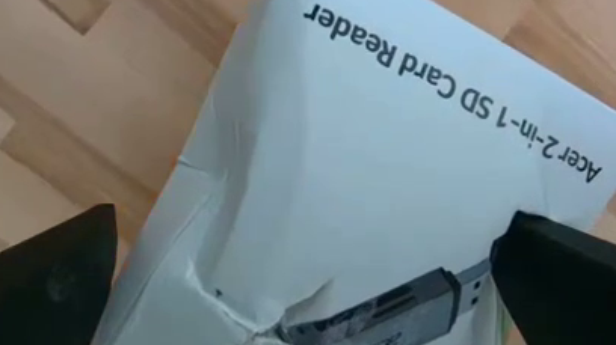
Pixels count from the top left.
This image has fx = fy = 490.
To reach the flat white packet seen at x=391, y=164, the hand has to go right.
